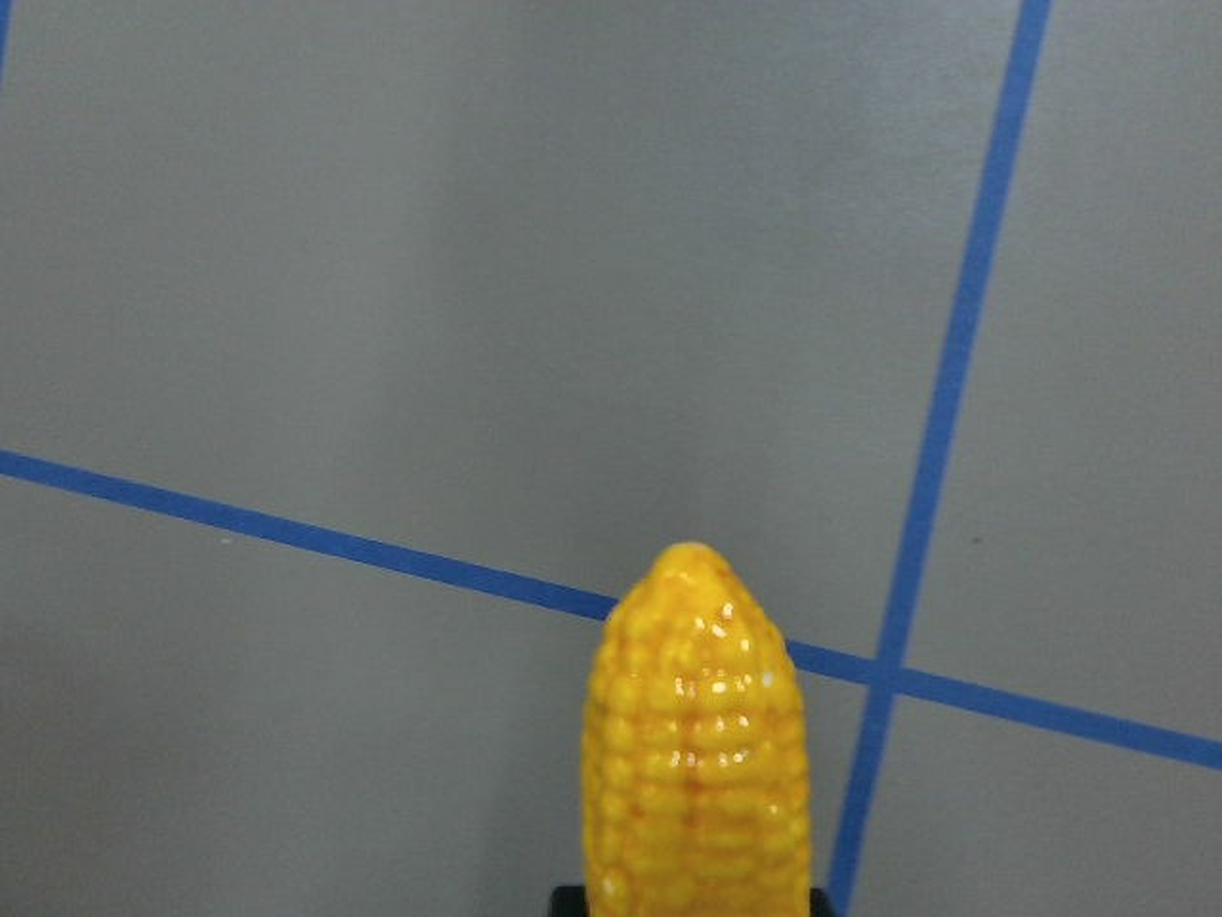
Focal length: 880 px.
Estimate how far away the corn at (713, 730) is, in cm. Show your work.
True span ≈ 3.8 cm
Edges: (585, 730), (802, 730)
Span in pixels = 802 - 585 = 217 px
Distance = focal length × true span / span in pixels = 880 × 3.8 / 217 = 15.4 cm
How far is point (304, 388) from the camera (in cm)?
35.4
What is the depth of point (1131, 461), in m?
0.31
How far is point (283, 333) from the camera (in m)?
0.35
